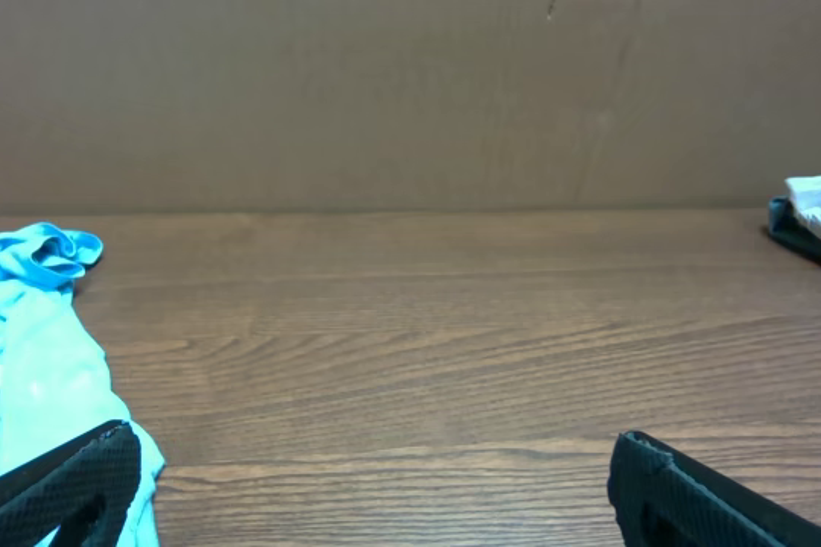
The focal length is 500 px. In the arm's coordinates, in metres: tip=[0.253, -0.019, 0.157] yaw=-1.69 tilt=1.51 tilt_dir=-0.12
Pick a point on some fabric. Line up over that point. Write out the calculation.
Fabric: at (0, 374)
Where the gripper would land: below the image
Gap right in the image: about -0.251 m
Gap up in the image: about 0.189 m
Image right, in the arm's axes = (cos(yaw), sin(yaw)) = (cos(-1.69), sin(-1.69)) = (-0.119, -0.993)
Image up, in the arm's axes = (-sin(yaw), cos(yaw)) = (0.993, -0.119)
Move = gap right * image right + gap up * image up = -0.251 * (-0.119, -0.993) + 0.189 * (0.993, -0.119) = (0.218, 0.227) m
Target = tip + move = (0.253, -0.019) + (0.218, 0.227) = (0.471, 0.208) m
Distance to move = sqrt(0.218^2 + 0.227^2) = 0.315 m
Lined up to begin with (within 0.02 m)? 0.315 >= 0.02, so no
